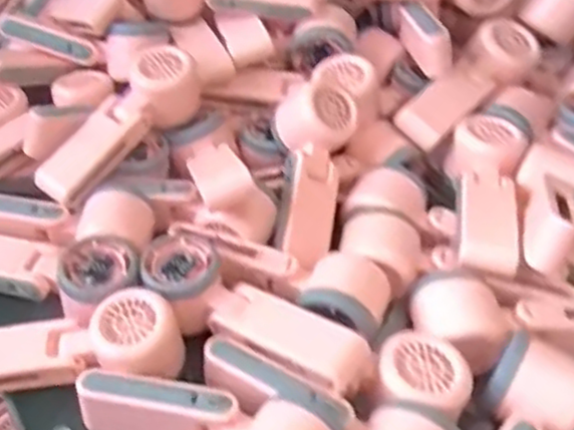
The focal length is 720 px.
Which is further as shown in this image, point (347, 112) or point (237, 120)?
point (237, 120)

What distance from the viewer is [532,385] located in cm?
48.6

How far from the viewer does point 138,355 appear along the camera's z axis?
456 mm

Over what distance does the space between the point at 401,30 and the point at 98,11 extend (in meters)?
0.29

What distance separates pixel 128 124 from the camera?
0.57 m

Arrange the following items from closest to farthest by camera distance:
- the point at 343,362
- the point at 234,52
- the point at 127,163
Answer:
1. the point at 343,362
2. the point at 127,163
3. the point at 234,52

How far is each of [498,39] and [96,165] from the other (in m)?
0.38

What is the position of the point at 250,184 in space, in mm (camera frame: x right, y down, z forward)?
(-28, -22, 523)

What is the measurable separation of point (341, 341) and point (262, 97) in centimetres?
27.6

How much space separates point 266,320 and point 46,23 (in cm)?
39.1

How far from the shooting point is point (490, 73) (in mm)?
664

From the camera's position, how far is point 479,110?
0.65m

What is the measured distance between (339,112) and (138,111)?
0.16m

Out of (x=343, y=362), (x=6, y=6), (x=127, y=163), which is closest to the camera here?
(x=343, y=362)

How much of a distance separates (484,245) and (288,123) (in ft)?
0.57

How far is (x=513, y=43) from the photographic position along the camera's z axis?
2.213 feet

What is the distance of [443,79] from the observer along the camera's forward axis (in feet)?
2.13

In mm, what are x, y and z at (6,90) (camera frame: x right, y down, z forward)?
(-257, -115, 624)

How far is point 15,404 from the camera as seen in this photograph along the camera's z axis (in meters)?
0.47

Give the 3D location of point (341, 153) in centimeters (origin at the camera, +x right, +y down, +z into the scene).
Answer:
(4.5, -5.4, 63.7)

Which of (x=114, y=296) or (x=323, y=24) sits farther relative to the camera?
(x=323, y=24)

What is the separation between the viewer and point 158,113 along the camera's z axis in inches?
22.85

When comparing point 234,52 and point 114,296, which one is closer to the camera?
point 114,296
